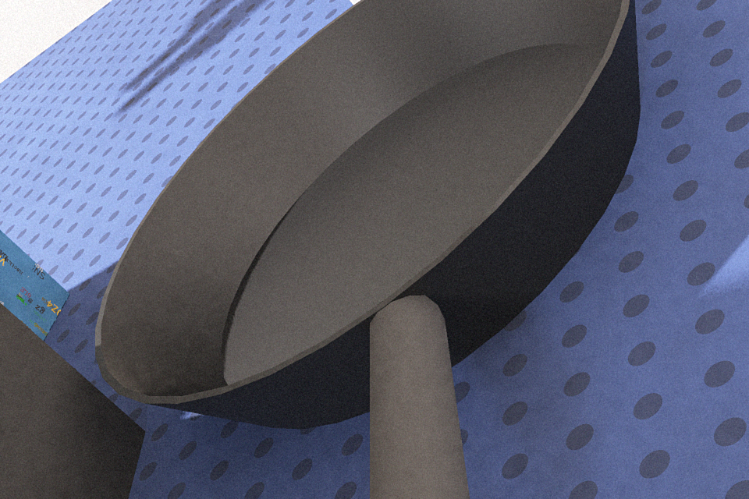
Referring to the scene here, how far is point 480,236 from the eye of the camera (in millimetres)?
370

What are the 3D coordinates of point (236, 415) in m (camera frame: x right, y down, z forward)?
(-0.045, 0.054, 0.425)

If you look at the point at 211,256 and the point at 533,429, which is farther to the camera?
the point at 211,256

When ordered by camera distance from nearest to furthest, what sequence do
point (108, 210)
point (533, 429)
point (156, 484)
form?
1. point (533, 429)
2. point (156, 484)
3. point (108, 210)

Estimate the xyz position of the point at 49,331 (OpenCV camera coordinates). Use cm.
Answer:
(-16.5, 4.2, 66.7)

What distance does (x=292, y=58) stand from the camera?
579 mm

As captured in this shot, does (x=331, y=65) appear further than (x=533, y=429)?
Yes

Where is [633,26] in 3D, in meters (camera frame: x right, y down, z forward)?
(0.082, -0.071, 0.417)

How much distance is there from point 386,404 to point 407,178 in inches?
8.43

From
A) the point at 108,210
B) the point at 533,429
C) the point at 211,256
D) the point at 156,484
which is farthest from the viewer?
the point at 108,210

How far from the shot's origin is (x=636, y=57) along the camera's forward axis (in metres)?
0.43

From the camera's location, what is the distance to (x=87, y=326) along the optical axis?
63.8cm

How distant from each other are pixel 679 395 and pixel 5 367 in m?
0.25

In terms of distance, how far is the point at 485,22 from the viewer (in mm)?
542

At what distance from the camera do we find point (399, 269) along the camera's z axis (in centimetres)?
46.8

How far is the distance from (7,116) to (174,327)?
2.111 feet

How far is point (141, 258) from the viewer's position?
537 mm

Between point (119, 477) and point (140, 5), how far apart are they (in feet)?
2.16

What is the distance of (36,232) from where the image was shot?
806 mm

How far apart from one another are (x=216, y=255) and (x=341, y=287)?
85 mm

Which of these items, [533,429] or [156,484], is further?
[156,484]

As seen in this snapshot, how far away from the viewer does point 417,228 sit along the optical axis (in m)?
0.48

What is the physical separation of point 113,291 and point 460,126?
0.15 m
